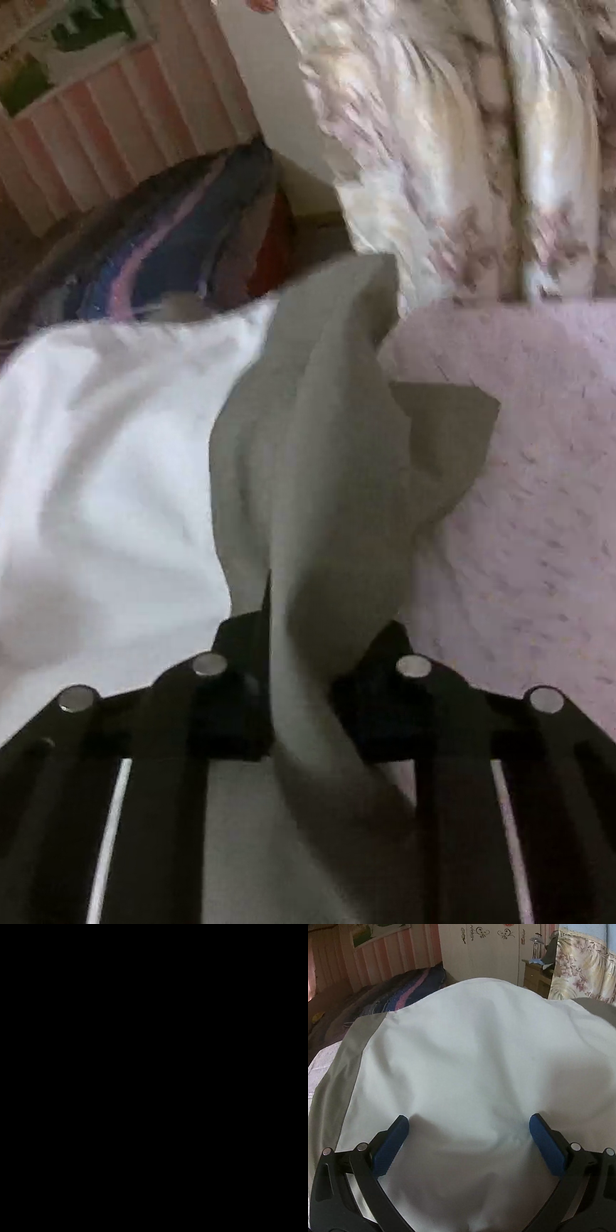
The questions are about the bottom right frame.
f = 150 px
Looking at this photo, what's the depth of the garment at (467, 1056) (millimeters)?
about 138 mm
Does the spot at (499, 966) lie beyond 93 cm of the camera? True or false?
true
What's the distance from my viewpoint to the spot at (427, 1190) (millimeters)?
about 83 mm
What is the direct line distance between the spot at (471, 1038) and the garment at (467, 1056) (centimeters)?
about 2.1 cm
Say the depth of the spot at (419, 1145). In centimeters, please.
about 10.4 cm
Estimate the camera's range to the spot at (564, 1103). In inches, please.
about 4.0 in
